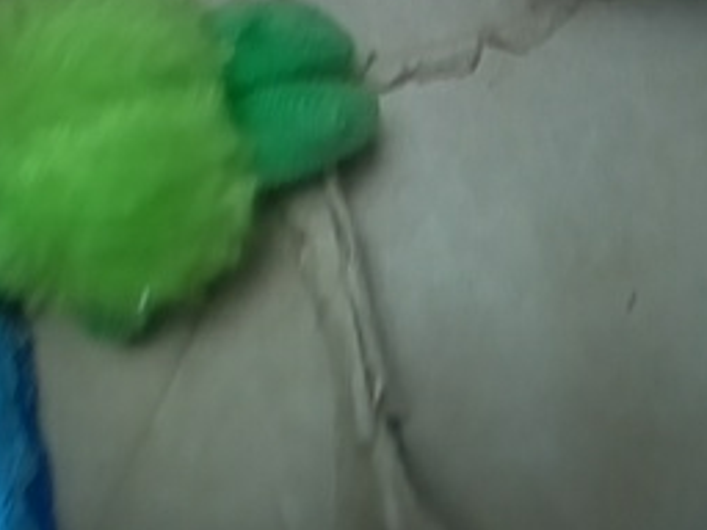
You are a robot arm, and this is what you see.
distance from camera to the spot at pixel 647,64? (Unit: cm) The camera is 15.7 cm from the spot at pixel 647,64.
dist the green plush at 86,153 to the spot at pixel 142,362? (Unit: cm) It's about 4.8 cm.
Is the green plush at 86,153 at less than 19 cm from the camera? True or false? true
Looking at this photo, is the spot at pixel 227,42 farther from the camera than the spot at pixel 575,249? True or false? false
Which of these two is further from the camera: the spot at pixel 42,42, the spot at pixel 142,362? The spot at pixel 142,362 is further away.
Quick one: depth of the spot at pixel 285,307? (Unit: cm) It's about 15.2 cm away.
